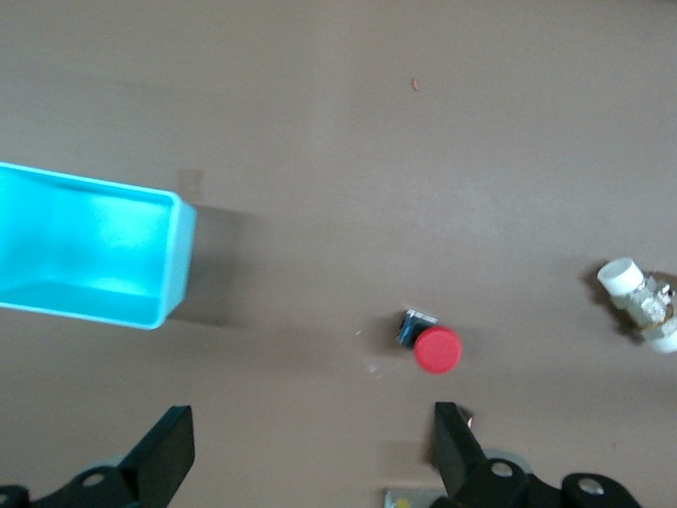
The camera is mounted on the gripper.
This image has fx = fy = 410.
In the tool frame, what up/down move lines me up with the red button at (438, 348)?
2.8 cm down
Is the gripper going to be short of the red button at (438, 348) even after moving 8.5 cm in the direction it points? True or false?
True
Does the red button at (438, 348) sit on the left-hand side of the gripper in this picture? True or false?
False
